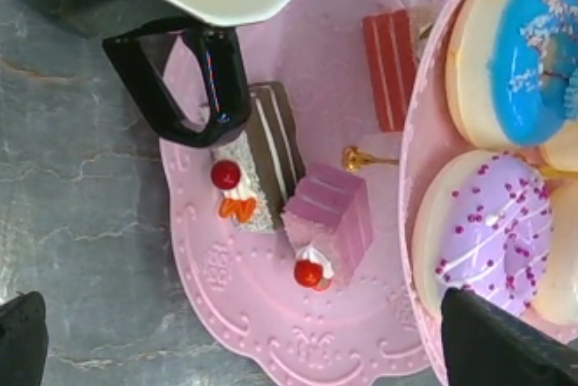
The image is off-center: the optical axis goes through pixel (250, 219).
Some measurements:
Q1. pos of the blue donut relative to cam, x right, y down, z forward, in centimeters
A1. (10.6, -5.2, 24.8)

